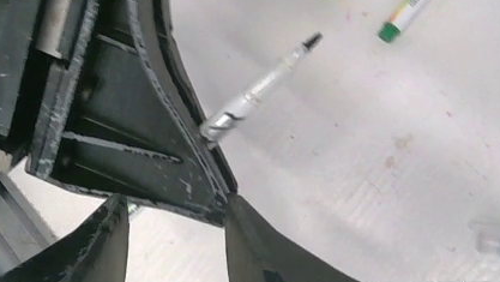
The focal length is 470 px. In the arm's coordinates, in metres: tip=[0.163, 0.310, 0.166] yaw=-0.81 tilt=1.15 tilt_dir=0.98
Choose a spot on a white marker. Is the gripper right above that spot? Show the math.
White marker: pixel (236, 111)
Going straight down, the gripper lands at: (290, 225)
Gap right in the image ≈ 0.008 m (measured parallel to the ground, though from here the point appears left of the landing spot)
Gap up in the image ≈ 0.040 m
Image right, in the arm's axes = (cos(yaw), sin(yaw)) = (cos(-0.81), sin(-0.81)) = (0.689, -0.724)
Image up, in the arm's axes = (-sin(yaw), cos(yaw)) = (0.724, 0.689)
Move = gap right * image right + gap up * image up = 0.008 * (0.689, -0.724) + 0.040 * (0.724, 0.689) = (0.034, 0.022) m
Goal = tip + move = (0.163, 0.310) + (0.034, 0.022) = (0.197, 0.332) m
Distance to move = sqrt(0.034^2 + 0.022^2) = 0.040 m
Lined up (within 0.02 m)? 0.040 >= 0.02, so no
